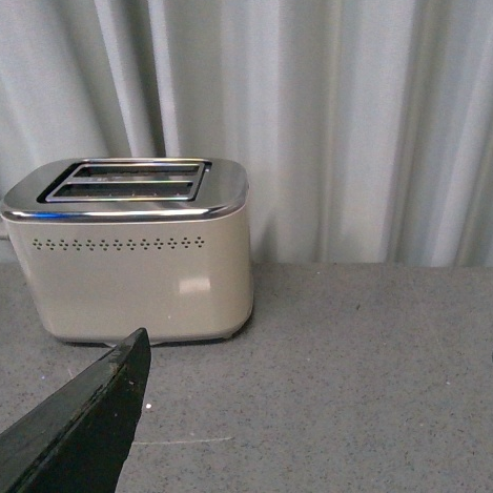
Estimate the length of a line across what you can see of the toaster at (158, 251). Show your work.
Real size ≈ 24.0 cm
Edge pixels: (15, 253), (250, 250)
Size in the image = √((250 - 15)² + (253 - 250)²) = 235 px
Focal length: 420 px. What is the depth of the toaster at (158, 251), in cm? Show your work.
Distance = focal length × real size / size in the image = 420 × 24.0 / 235 = 42.9 cm
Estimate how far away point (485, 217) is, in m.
0.66
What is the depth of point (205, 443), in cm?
39.0
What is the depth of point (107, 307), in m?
0.46
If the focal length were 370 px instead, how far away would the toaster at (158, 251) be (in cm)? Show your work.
Distance = focal length × real size / size in the image = 370 × 24.0 / 235 = 37.8 cm
